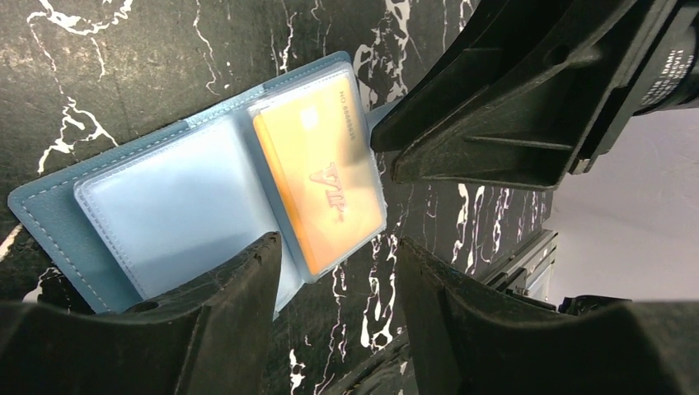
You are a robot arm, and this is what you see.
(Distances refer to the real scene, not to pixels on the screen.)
The direct distance between pixel 24,266 and pixel 205,216 works out to 5.6 centimeters.
Seen from the camera, pixel 106,188 lies at a depth of 11.0 centimeters.
Pixel 54,273 lies at roughly 11.5 centimeters from the camera.
